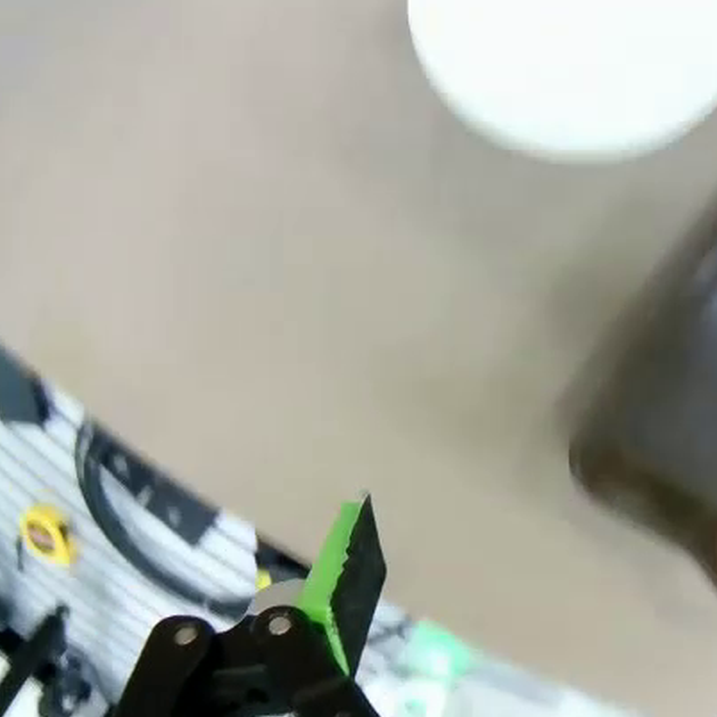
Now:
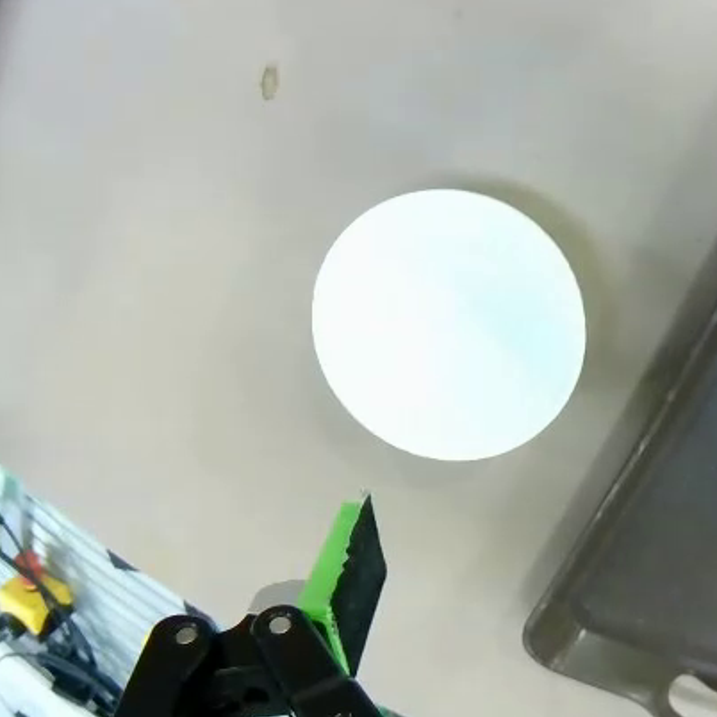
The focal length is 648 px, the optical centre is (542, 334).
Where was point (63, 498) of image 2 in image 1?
out of view
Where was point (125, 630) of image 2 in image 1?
[0, 507]
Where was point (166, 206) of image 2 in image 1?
out of view
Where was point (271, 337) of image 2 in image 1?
[304, 26]
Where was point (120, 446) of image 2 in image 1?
[52, 186]
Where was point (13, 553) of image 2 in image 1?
out of view
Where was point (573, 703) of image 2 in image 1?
[589, 573]
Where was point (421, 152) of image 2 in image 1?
out of view
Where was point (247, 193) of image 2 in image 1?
out of view
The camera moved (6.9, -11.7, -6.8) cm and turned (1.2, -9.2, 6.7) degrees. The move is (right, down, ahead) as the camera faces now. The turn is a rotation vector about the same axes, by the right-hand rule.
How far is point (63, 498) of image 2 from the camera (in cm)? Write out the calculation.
Same point in image 1: out of view, so can't triangulate
Estimated depth ≈ 38.9 cm
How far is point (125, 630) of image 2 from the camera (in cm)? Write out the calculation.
Same point in image 1: (0, 507)
Lens distortion: too large to triangulate
Estimated depth ≈ 63.0 cm
